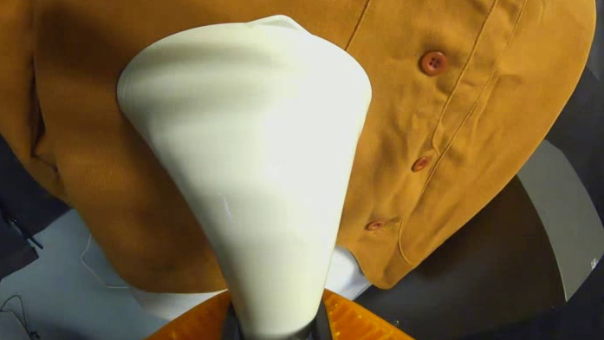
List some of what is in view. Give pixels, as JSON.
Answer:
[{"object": "pale floor", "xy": [64, 282]}, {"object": "white garment steamer", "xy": [255, 169]}, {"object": "button placket", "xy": [433, 62]}, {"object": "grey panel", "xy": [567, 212]}]

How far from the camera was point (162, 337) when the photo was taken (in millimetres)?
79

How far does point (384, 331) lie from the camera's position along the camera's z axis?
0.298 feet

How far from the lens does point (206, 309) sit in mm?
108

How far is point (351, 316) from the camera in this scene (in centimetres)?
10.6
